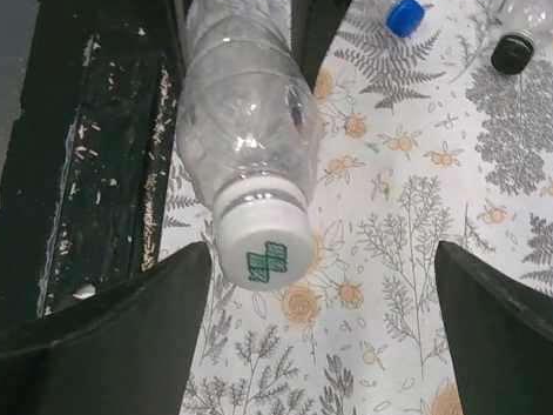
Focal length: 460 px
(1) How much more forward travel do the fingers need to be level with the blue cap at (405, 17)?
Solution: about 270mm
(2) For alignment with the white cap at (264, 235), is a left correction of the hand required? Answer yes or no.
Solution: yes
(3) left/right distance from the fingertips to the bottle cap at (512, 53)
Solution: 151mm right
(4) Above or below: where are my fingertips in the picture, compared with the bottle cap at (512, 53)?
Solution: below
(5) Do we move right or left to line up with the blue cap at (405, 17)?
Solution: right
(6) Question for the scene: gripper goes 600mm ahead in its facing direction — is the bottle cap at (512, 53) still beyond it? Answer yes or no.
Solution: no
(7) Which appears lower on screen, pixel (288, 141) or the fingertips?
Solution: the fingertips
